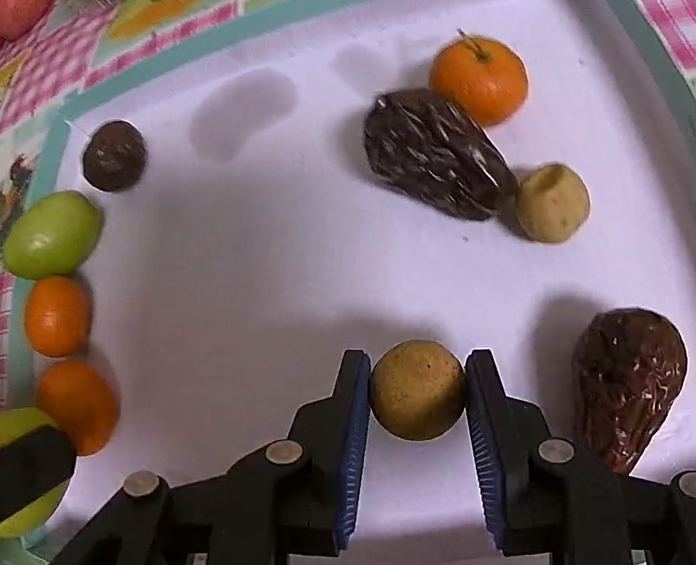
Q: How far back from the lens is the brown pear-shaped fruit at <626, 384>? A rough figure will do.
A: 97 millimetres
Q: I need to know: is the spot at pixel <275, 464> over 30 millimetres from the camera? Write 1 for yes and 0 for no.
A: 1
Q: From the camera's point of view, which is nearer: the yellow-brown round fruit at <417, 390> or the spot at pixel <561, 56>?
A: The yellow-brown round fruit at <417, 390>
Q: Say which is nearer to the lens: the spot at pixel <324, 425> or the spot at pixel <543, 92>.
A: The spot at pixel <324, 425>
